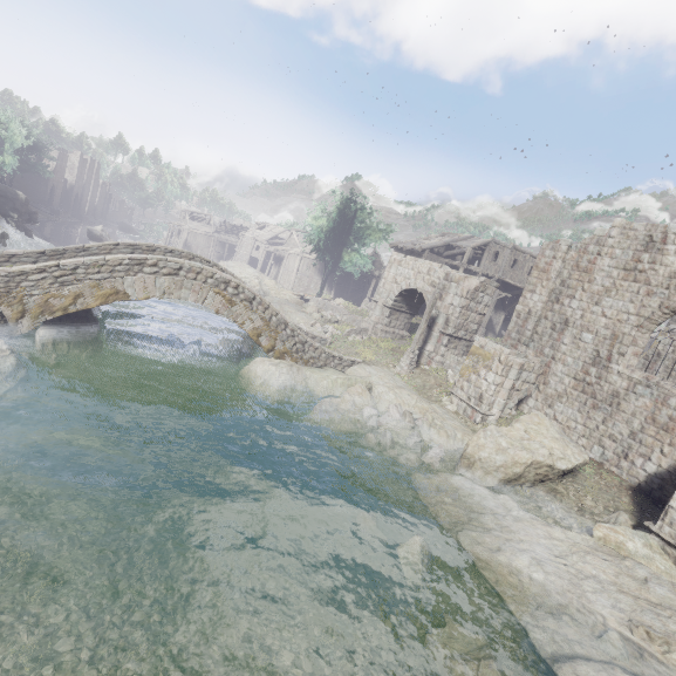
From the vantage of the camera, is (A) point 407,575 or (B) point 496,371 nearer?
(A) point 407,575

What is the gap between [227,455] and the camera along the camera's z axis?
12182mm

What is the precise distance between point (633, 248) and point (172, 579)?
19587mm

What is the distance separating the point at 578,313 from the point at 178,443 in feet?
57.0

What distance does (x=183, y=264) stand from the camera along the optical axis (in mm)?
15244

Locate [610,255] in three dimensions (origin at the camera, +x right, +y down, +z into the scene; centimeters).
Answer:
(1178, -357, 1649)

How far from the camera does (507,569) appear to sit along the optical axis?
9.61m

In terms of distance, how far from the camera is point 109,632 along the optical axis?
6372 millimetres

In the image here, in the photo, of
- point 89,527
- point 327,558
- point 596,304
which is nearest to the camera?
point 89,527

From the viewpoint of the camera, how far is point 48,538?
7.54 meters

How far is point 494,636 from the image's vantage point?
27.3 ft

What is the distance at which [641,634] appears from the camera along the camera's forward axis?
803 cm

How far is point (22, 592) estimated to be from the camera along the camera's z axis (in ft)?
21.2

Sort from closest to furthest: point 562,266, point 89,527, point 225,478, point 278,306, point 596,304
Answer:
point 89,527, point 225,478, point 596,304, point 562,266, point 278,306

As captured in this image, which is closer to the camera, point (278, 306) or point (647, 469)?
point (647, 469)

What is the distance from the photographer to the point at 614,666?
7623 millimetres

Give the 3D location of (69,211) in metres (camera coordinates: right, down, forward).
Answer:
(-54.59, -25.78, 73.77)

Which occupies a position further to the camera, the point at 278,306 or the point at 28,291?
the point at 278,306

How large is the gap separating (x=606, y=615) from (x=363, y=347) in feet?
59.1

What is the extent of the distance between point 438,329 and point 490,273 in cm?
1449

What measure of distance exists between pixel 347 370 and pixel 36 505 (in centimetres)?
1451

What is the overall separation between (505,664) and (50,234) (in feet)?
195

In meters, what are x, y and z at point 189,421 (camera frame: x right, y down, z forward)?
(-5.36, 2.97, 13.40)
